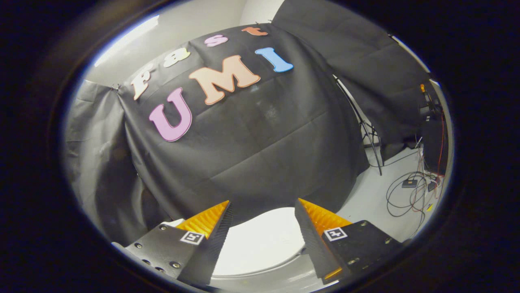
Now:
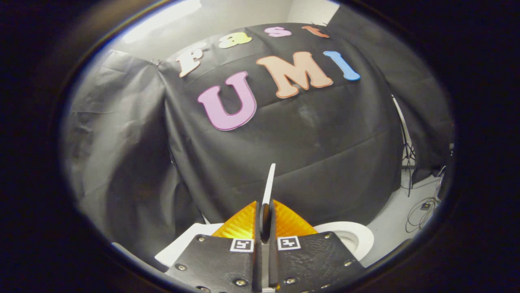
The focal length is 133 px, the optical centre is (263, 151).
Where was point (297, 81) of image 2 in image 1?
[223, 86]
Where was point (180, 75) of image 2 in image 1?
[134, 98]
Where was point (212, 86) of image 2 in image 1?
[157, 104]
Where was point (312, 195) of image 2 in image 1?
[257, 187]
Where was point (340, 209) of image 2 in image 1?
[293, 198]
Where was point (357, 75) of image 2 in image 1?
[290, 66]
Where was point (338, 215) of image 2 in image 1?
[294, 203]
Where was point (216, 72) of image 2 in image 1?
[160, 91]
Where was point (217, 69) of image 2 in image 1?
[161, 89]
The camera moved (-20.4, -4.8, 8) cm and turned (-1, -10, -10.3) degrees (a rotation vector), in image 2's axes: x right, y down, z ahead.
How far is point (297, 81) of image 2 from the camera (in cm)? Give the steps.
Same point in image 1: (223, 86)
Lens distortion: too large to triangulate
Estimated depth ≈ 58.9 cm
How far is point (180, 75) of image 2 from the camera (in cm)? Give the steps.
Same point in image 1: (134, 98)
Lens distortion: too large to triangulate
Estimated depth ≈ 63.9 cm
